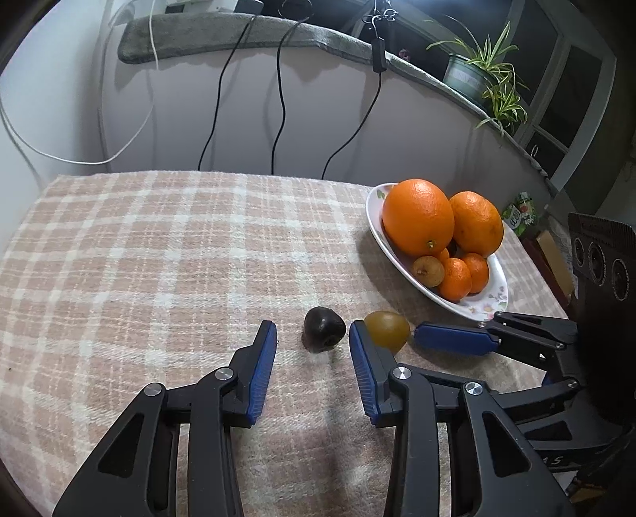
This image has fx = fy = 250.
Query: Camera-to-point x=294, y=413 range? Measure in centimetres. Tell me briefly.
Result: I'd say 11.4 cm.
Query: I need to know if point x=315, y=321 is closer than 20 cm to the camera.
Result: Yes
Query: What's the distance to point x=356, y=112 from the camera position? Measure in centimetres. Tell me briefly.
Result: The depth is 37.7 cm.
Query: Guess how far point x=223, y=123 is from the lens. Measure in centimetres. Tell me briefly.
Result: It's about 34.1 cm away.
Query: Point x=338, y=60: less than 60 cm from camera?
Result: Yes
Query: Tell me the distance from the viewpoint to point x=151, y=111. Measure in centimetres. Tell me briefly.
Result: Maybe 27.4 cm.
